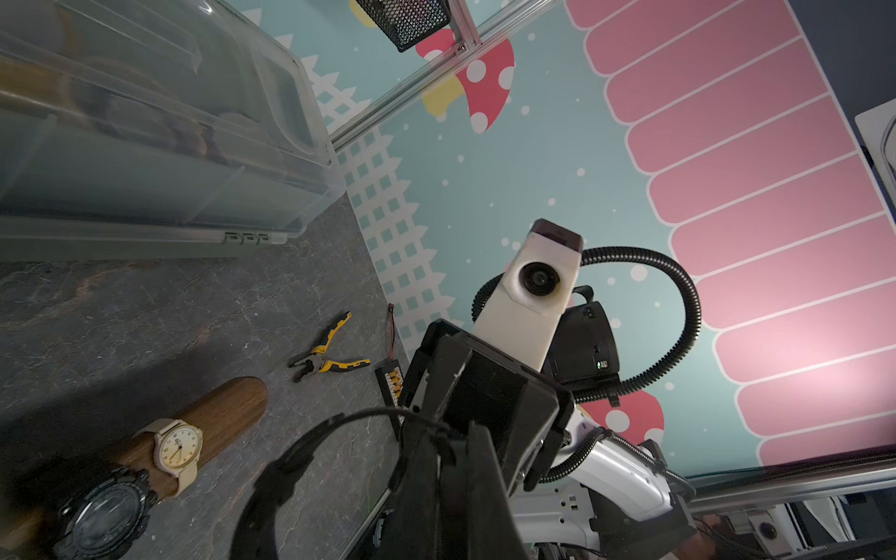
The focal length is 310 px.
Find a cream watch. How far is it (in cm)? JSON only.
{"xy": [178, 438], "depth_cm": 25.7}
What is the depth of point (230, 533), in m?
0.337
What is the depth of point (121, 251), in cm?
30.8
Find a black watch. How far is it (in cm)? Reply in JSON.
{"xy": [98, 498], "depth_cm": 20.3}
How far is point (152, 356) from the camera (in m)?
0.335
